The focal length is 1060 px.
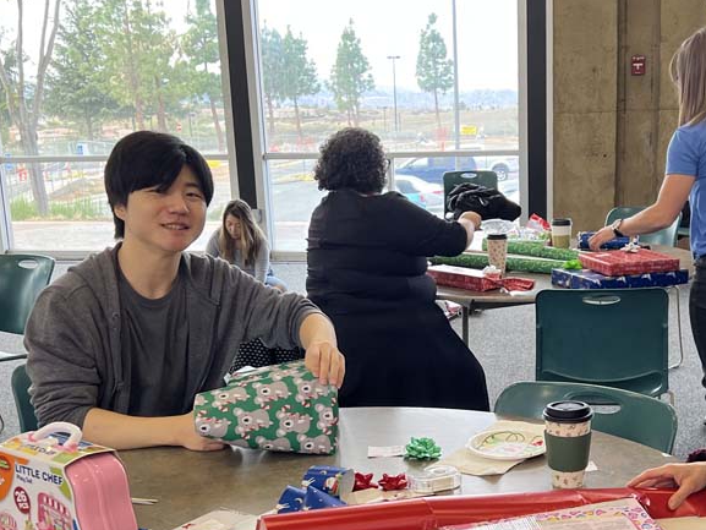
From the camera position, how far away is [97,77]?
9.66 meters

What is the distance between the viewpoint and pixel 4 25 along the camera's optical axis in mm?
9713

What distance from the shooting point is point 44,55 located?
31.8 feet

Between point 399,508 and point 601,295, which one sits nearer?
point 399,508

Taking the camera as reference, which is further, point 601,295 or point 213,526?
point 601,295

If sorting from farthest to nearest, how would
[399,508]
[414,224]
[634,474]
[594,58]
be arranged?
1. [594,58]
2. [414,224]
3. [634,474]
4. [399,508]

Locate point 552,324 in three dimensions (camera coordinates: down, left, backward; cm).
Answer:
(20, -68, -353)

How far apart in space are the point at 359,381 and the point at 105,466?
5.90 feet

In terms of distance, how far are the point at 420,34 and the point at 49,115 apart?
11.2ft

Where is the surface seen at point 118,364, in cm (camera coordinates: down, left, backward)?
(22, 51, -236)

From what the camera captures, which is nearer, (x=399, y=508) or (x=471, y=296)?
(x=399, y=508)

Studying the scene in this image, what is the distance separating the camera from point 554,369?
11.7ft

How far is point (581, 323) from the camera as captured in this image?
3.51 meters

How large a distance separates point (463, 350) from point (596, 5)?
5102mm

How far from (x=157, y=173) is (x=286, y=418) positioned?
651 mm

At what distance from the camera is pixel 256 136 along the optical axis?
9.14 meters

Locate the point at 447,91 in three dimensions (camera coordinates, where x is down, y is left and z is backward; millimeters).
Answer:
(-1425, -789, -8885)

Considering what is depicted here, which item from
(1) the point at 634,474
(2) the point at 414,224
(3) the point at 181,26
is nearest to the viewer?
(1) the point at 634,474

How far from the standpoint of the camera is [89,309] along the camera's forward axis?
2.34 metres

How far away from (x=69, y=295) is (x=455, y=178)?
449cm

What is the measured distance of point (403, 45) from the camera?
29.5 feet

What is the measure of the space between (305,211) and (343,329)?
20.2 ft

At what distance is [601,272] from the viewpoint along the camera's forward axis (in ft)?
12.4
